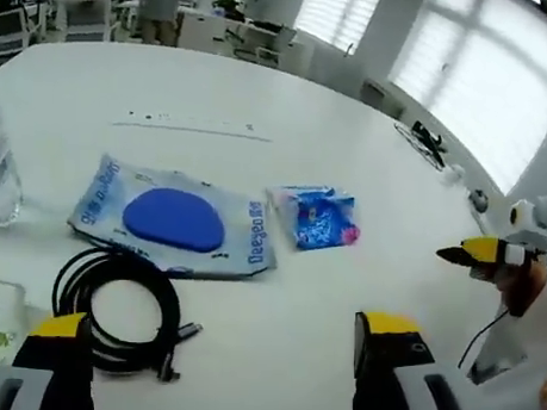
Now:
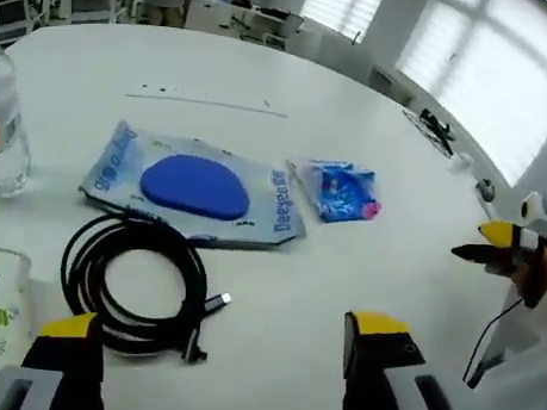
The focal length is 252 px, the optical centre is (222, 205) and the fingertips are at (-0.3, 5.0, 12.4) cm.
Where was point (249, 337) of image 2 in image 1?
[221, 360]
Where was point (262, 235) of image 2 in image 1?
[236, 267]
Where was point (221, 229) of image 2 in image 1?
[196, 261]
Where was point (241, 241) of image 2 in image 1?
[216, 273]
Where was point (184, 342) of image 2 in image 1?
[159, 364]
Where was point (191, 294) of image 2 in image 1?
[166, 322]
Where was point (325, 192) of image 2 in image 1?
[303, 220]
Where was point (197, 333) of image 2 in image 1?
[170, 356]
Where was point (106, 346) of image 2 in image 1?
[92, 365]
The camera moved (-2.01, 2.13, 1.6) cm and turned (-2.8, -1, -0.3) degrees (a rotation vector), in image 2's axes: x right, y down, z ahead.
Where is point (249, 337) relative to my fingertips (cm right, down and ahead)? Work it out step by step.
Match in image 1: (221, 360)
Lens distortion: too large to triangulate
Depth by eye: about 18.0 cm
Right of the camera: about 2.1 cm
Down from the camera: about 10.5 cm
From the fingertips = (right, down, depth) - fingertips = (2.1, 10.5, 18.0) - (-0.3, 5.0, 12.4) = (2.4, 5.5, 5.6) cm
Between the fingers? no
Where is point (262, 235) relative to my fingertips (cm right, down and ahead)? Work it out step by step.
Match in image 1: (236, 267)
Lens distortion: small
With the camera's turn undone = (236, 267) rotated by (2.8, 1, 0.3) degrees = (240, 254)
Parallax in x = 240 - 262 = -22 px
Pixels from centre = 240 - 222 = 18 px
Depth = (focal length * move right - pixels from centre * move ahead) / parallax = (252 * (-2.01) - 18 * 1.6) / (-22) = (-506.52 - 28.8) / (-22) = -535.32 / (-22) = 24.3 cm
Right of the camera = (x - centre x) * depth / focal length = (262 - 222) * 24.3 / 252 = 3.9 cm
Down from the camera = (y - centre y) * depth / focal length = (235 - 205) * 24.3 / 252 = 2.9 cm
From the fingertips = (right, down, depth) - fingertips = (3.9, 2.9, 24.3) - (-0.3, 5.0, 12.4) = (4.2, -2.1, 11.9) cm
Between the fingers? no
